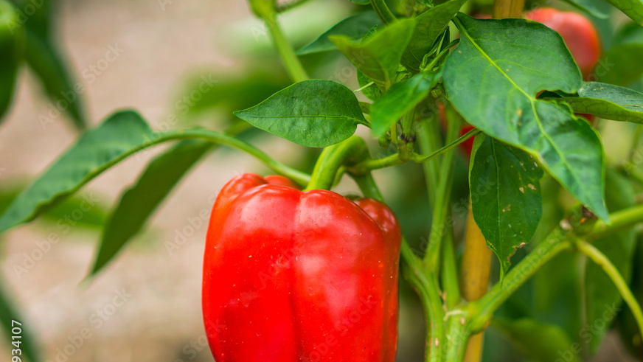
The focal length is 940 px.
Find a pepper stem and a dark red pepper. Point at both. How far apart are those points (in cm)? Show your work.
Pepper stem: pixel (336, 161), depth ≈ 39.1 cm
Dark red pepper: pixel (299, 295), depth ≈ 38.0 cm
Gap in the image plane ≈ 5.7 cm
Depth gap = 39.1 − 38.0 = 1.1 cm
Distance = √(gap in the image plane² + depth gap²) = √(5.7² + 1.1²) = 5.8 cm
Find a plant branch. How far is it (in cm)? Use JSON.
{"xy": [233, 144], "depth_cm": 42.8}
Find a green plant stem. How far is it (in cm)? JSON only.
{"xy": [442, 200], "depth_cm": 42.2}
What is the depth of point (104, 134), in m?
0.446
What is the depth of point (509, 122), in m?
0.315
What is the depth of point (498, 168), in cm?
35.8
